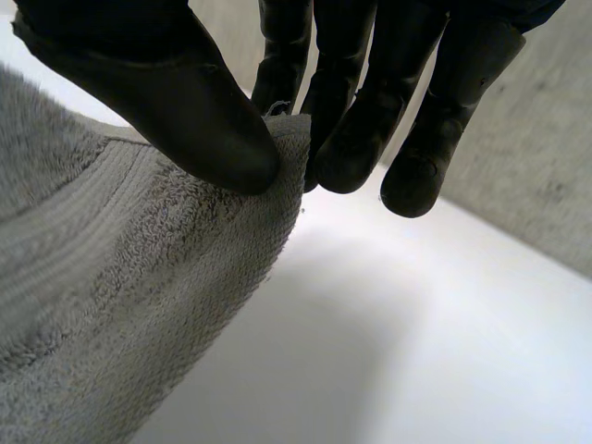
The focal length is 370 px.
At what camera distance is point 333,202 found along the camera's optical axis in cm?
34.9

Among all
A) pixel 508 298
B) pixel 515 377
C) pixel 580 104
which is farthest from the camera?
pixel 580 104

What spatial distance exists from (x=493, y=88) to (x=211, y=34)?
52.7 centimetres

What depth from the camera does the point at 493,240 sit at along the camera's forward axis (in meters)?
0.417

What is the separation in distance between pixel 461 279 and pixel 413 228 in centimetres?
7.6

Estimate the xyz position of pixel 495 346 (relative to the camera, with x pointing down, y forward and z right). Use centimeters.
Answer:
(8.5, 24.0, 13.4)

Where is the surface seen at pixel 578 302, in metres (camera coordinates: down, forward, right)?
(0.081, 0.350, 0.278)

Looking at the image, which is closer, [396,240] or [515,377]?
[515,377]

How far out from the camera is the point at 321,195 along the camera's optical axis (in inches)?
13.87

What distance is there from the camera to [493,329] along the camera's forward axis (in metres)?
0.256

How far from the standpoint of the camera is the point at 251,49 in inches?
25.88

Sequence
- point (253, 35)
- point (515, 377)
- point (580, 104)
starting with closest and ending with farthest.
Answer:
point (515, 377) → point (580, 104) → point (253, 35)

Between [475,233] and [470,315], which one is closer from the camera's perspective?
[470,315]

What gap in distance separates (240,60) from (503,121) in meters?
0.463

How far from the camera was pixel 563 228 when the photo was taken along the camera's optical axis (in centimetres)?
42.3

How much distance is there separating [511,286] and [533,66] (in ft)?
0.864

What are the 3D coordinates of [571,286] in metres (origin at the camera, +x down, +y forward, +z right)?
(0.071, 0.378, 0.292)

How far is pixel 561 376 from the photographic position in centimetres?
23.7

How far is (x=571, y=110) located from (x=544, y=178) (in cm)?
7.8

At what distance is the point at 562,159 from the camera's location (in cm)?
41.3

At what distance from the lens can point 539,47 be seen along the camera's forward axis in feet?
1.338

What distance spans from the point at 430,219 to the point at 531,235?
0.487 feet

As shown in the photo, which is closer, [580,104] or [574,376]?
[574,376]
